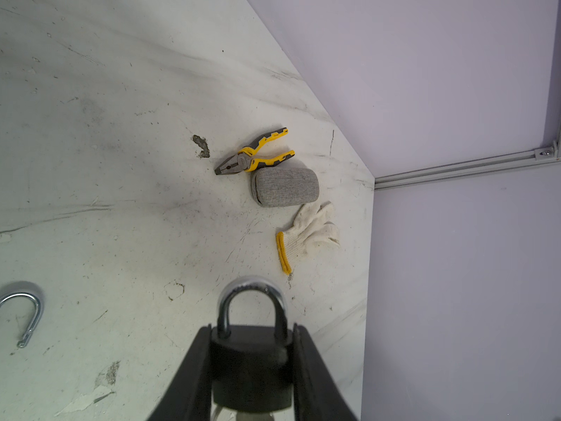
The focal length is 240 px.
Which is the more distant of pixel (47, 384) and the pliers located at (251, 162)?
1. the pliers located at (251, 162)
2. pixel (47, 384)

1

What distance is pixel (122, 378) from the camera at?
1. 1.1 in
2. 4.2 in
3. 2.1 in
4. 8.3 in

4

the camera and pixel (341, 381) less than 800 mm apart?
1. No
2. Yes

2

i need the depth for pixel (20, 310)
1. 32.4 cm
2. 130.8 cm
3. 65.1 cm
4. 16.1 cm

4

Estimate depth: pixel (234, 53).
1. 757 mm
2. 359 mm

2

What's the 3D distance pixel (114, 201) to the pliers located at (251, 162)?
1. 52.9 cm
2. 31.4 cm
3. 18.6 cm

3

